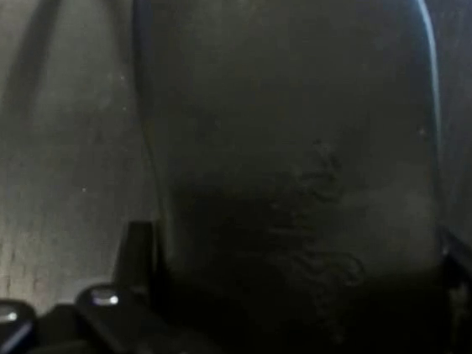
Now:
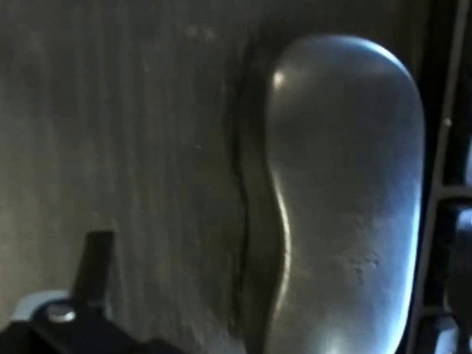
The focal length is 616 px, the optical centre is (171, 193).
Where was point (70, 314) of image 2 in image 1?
on the gripper
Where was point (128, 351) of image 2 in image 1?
on the gripper
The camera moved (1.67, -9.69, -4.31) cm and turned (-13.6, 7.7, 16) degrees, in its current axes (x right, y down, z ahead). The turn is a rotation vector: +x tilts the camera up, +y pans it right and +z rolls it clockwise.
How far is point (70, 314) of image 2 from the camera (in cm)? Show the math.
Match in image 1: it moves with the camera, so can't triangulate
Depth: about 11.4 cm
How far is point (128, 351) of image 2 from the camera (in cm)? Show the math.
Match in image 1: it moves with the camera, so can't triangulate
Depth: about 9.7 cm
